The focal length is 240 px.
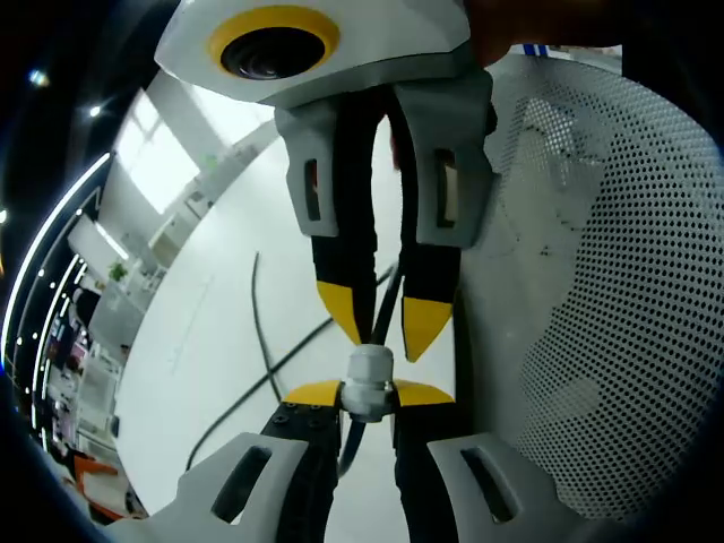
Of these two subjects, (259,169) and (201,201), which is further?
(201,201)

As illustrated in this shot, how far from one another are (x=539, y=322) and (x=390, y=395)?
191 millimetres

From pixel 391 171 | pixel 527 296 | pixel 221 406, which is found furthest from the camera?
pixel 391 171

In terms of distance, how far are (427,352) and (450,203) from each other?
188mm

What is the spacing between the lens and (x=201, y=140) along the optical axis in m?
2.175

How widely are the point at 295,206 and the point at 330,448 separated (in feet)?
0.322

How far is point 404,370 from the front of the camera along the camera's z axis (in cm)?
22.6

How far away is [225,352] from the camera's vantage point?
353mm

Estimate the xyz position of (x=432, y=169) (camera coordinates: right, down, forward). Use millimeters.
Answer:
(21, -34, 69)

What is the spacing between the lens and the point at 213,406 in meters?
0.290

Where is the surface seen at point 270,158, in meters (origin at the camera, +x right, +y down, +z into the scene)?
(-0.539, -0.661, 1.176)

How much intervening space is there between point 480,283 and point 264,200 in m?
0.719

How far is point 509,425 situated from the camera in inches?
5.95

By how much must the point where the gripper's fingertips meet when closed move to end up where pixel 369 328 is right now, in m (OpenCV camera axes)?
(-0.002, -0.030, 0.009)

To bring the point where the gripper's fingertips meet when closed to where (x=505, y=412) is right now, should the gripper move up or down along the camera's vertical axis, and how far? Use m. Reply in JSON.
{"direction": "down", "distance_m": 0.064}

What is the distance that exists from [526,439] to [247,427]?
0.327m

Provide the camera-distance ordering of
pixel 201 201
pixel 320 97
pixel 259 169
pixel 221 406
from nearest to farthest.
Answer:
1. pixel 320 97
2. pixel 221 406
3. pixel 259 169
4. pixel 201 201

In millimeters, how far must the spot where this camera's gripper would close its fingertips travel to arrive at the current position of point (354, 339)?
27

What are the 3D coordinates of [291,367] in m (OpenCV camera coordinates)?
(-0.096, 0.119, 0.284)

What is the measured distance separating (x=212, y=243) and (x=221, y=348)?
1.735 ft

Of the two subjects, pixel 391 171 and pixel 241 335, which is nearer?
pixel 241 335

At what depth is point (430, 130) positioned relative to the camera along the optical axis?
6.3 centimetres

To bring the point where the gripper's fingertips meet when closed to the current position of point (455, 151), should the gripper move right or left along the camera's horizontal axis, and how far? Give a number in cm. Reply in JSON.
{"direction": "right", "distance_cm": 2.4}

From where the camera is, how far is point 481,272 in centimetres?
25.6

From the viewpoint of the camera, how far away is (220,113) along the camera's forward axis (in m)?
2.035

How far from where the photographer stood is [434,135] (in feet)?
0.207

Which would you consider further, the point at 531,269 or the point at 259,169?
the point at 259,169
